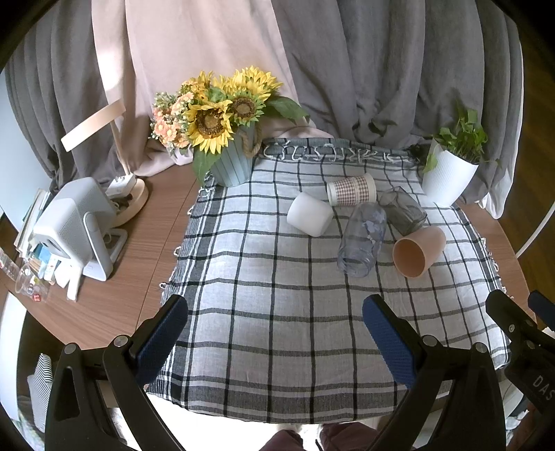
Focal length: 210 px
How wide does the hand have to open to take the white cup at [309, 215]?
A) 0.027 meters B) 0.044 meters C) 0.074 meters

C

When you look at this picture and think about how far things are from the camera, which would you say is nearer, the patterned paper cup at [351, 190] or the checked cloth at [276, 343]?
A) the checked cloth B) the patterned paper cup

A

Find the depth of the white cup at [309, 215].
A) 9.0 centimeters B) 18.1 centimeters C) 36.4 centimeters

C

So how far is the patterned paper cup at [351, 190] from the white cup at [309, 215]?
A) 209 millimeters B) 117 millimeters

B

